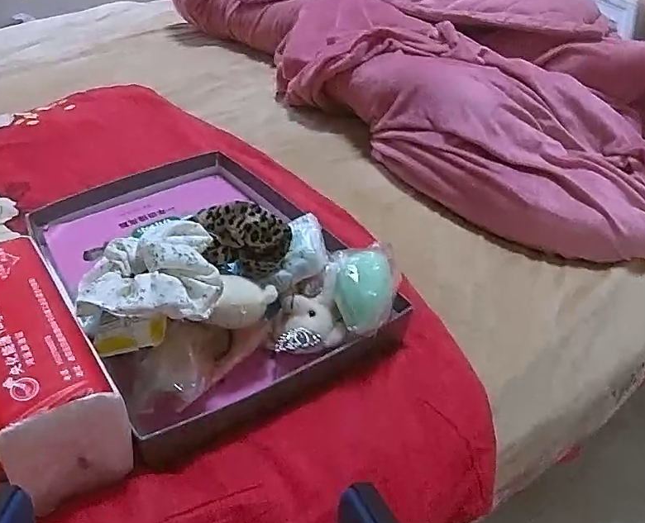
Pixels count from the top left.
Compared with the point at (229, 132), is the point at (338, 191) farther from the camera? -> no
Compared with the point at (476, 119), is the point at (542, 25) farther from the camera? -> yes
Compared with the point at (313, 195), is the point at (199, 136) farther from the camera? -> yes
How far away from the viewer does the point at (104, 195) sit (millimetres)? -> around 492 millimeters
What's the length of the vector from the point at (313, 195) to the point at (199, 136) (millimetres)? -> around 208 millimeters
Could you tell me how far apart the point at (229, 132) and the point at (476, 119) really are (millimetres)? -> around 344 millimeters
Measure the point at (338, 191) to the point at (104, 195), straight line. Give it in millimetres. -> around 258 millimeters
